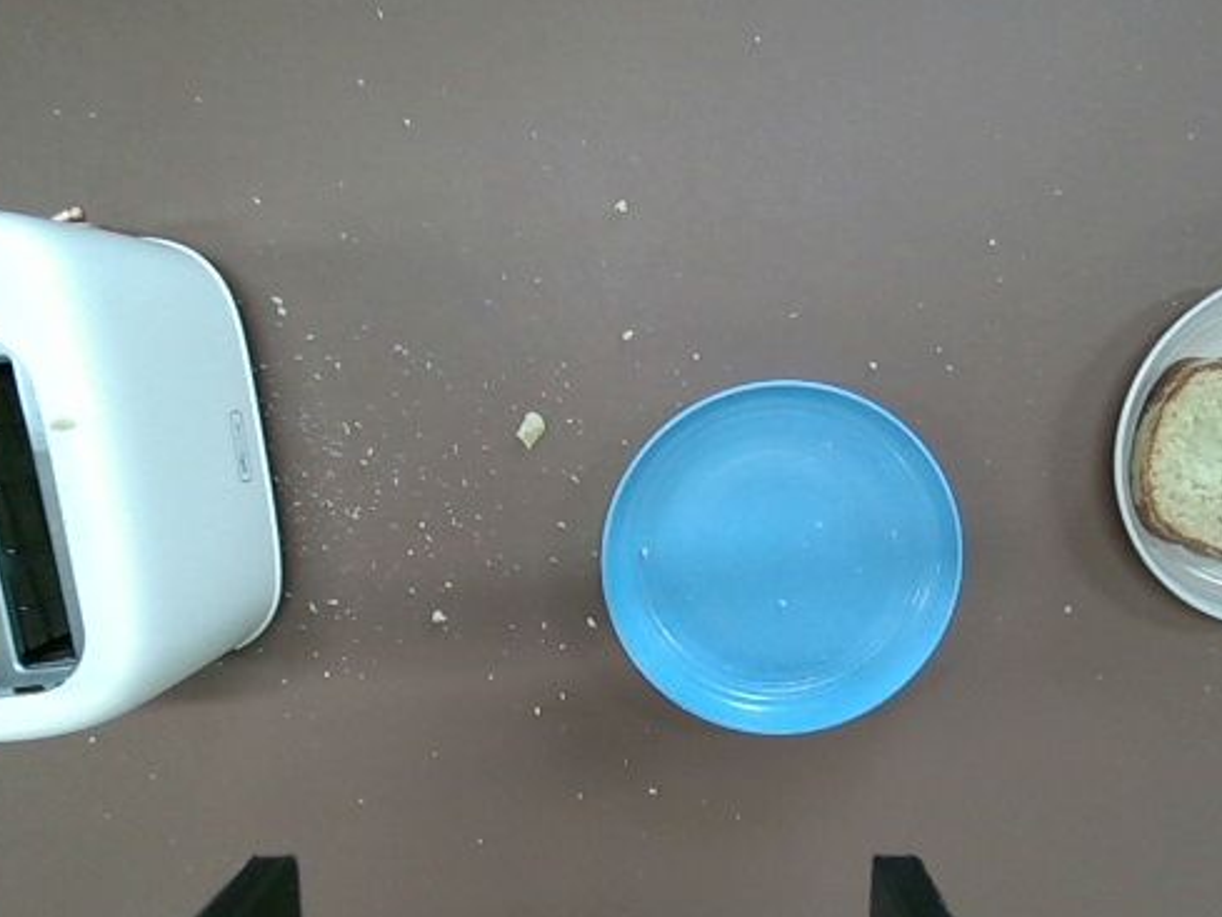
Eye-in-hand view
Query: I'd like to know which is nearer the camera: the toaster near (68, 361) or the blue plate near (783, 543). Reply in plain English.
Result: The toaster is nearer the lens.
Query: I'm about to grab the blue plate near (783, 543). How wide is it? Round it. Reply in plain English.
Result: It's about 0.20 meters across.
